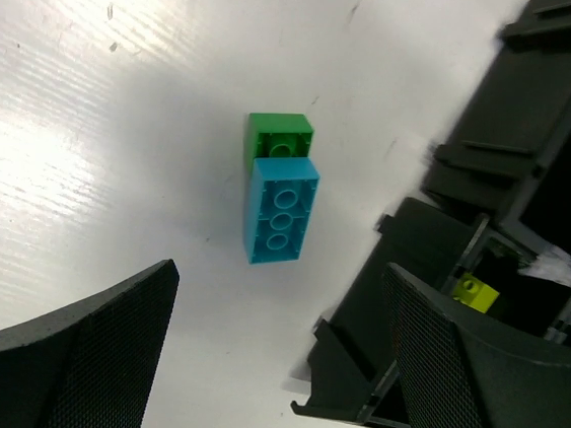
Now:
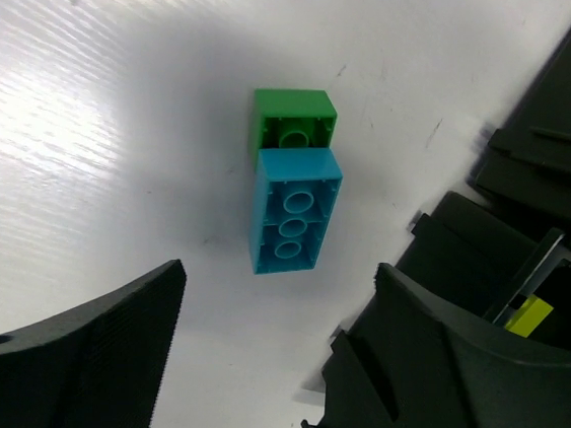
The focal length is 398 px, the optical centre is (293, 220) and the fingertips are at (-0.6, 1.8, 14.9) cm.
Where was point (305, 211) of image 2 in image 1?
[291, 207]
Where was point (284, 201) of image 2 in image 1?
[274, 198]
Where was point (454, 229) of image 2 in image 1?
[412, 226]
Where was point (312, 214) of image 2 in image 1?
[297, 210]
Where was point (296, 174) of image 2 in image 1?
[284, 176]
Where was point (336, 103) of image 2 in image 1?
[312, 123]
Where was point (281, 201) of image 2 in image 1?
[272, 198]
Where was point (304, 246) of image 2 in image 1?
[290, 239]
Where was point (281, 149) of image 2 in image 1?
[271, 158]
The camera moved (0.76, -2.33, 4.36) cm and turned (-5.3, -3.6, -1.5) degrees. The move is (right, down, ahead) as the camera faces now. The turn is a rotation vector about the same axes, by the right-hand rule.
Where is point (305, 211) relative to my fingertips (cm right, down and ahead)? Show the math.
Match in image 1: (291, 207)
Lens distortion: small
With the camera's turn undone = (291, 207) rotated by (5.3, 3.6, 1.5) degrees = (317, 170)
Parallax in y = 170 - 211 = -41 px
Pixels from centre = 170 - 220 = -50 px
Depth = (focal length · move down - pixels from centre · move ahead) / parallax = (398 · (-2.33) - (-50) · 4.36) / (-41) = (-927.34 - (-218)) / (-41) = -709.34 / (-41) = 17.3 cm
Right of the camera = (x - centre x) · depth / focal length = (305 - 293) · 17.3 / 398 = 0.5 cm
Down from the camera = (y - centre y) · depth / focal length = (211 - 220) · 17.3 / 398 = -0.4 cm
From the fingertips = (right, down, depth) - fingertips = (0.5, -0.4, 17.3) - (-0.6, 1.8, 14.9) = (1.1, -2.2, 2.4) cm
Between the fingers? no
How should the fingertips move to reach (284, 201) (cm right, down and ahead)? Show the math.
Match in image 1: (274, 198)
Lens distortion: small
With the camera's turn undone = (274, 198) rotated by (5.3, 3.6, 1.5) degrees = (300, 161)
Parallax in y = 161 - 201 = -40 px
Pixels from centre = 161 - 220 = -59 px
Depth = (focal length · move down - pixels from centre · move ahead) / parallax = (398 · (-2.33) - (-59) · 4.36) / (-40) = (-927.34 - (-257.24)) / (-40) = -670.1 / (-40) = 16.8 cm
Right of the camera = (x - centre x) · depth / focal length = (284 - 293) · 16.8 / 398 = -0.4 cm
Down from the camera = (y - centre y) · depth / focal length = (201 - 220) · 16.8 / 398 = -0.8 cm
From the fingertips = (right, down, depth) - fingertips = (-0.4, -0.8, 16.8) - (-0.6, 1.8, 14.9) = (0.2, -2.6, 1.9) cm
Between the fingers? no
